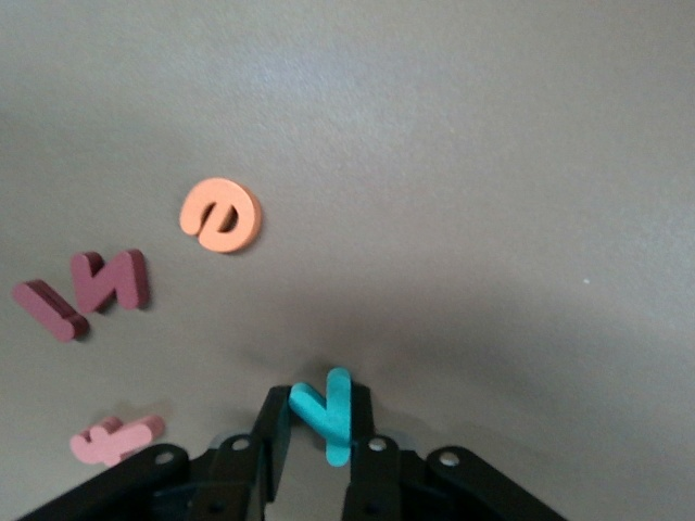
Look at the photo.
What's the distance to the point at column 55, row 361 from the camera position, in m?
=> 0.162 m
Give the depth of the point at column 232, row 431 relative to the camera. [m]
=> 0.162 m
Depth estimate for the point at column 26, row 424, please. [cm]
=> 16.5 cm
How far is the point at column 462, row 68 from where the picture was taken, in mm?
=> 142 mm
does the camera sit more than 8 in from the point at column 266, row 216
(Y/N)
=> N
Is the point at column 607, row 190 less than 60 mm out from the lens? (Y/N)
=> N
